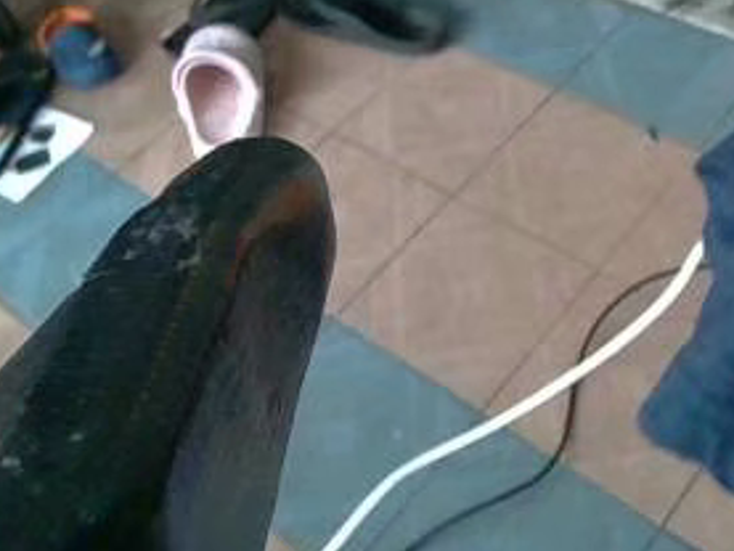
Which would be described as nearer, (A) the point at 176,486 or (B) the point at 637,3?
(A) the point at 176,486

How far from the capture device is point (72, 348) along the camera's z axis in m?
0.069

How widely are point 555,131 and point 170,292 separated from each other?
1.040 m

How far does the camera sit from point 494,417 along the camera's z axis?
939mm

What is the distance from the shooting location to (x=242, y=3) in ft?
4.072

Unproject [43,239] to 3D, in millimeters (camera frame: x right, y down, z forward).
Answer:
(-333, -41, 1170)

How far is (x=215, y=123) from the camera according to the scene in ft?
3.858

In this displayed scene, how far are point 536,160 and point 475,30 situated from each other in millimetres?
203

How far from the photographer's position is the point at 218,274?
0.075m

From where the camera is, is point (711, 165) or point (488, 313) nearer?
point (711, 165)

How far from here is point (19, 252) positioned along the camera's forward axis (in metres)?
1.169

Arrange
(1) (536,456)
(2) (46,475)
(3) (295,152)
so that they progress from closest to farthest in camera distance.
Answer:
(2) (46,475) < (3) (295,152) < (1) (536,456)

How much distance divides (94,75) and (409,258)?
0.474 meters

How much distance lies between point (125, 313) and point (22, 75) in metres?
1.303

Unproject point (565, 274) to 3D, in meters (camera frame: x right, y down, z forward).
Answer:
(0.186, -0.001, 0.996)

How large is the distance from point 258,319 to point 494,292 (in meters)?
0.933

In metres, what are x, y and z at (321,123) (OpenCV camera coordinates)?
(-0.048, -0.166, 1.168)

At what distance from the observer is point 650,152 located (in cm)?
104.0

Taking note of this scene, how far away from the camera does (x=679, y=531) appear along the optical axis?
854 millimetres

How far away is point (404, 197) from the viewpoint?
1085mm

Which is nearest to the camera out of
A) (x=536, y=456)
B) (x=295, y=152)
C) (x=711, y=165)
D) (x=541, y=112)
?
(x=295, y=152)

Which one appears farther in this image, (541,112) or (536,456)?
(541,112)

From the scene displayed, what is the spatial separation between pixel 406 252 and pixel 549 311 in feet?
0.509
